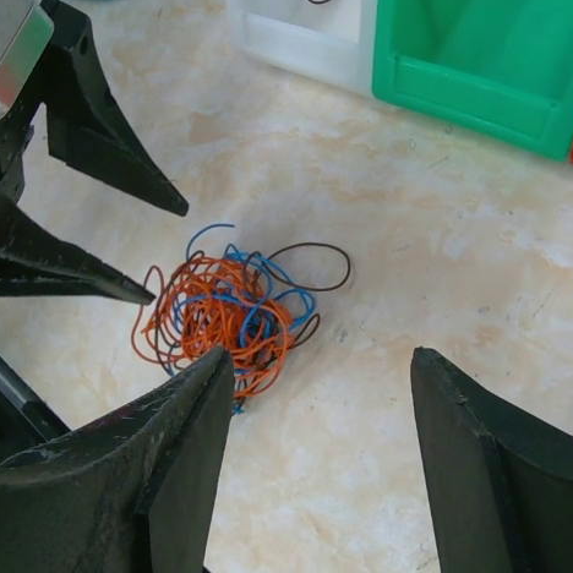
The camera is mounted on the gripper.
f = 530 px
fingertips → the white bin at (306,37):
25 cm
end effector tip to the green bin at (487,49) distance:
26 cm
